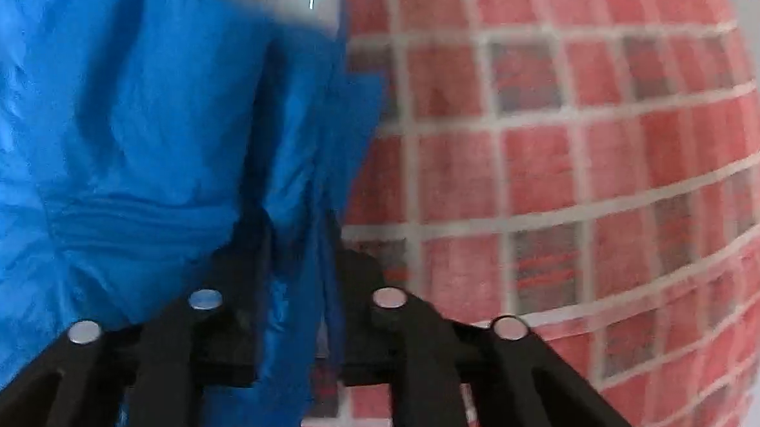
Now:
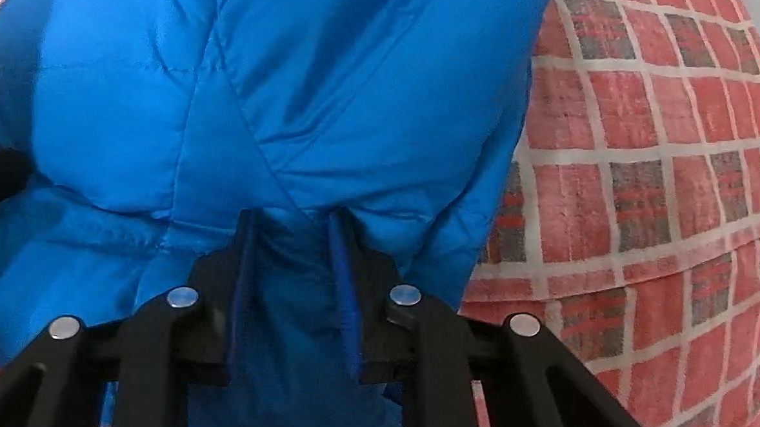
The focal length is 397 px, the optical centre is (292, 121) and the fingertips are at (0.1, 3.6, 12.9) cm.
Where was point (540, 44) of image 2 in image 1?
[450, 103]
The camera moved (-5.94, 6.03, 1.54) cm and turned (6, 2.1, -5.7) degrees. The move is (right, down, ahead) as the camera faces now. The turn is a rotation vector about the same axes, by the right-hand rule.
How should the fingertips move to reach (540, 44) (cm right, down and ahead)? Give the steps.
Match in image 1: (450, 103)
Lens distortion: too large to triangulate
Estimated depth ≈ 17.9 cm
Right of the camera ≈ 13.2 cm
Down from the camera ≈ -4.1 cm
Offset = (right, down, depth) − fingertips = (13.2, -4.1, 17.9) − (0.1, 3.6, 12.9) = (13.1, -7.7, 5.0) cm
Would closing now pinch that exact spot? no
